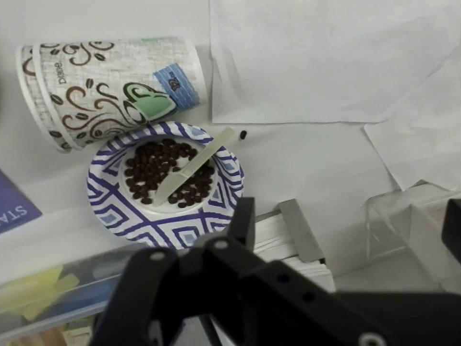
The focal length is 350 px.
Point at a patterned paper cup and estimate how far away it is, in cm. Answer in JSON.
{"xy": [116, 84], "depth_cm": 26.5}
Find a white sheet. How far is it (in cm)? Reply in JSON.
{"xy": [321, 59], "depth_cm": 37.1}
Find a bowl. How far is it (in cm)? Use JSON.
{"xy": [167, 226], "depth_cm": 39.5}
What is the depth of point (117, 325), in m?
0.081
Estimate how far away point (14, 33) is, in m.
0.296
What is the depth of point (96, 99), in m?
0.261
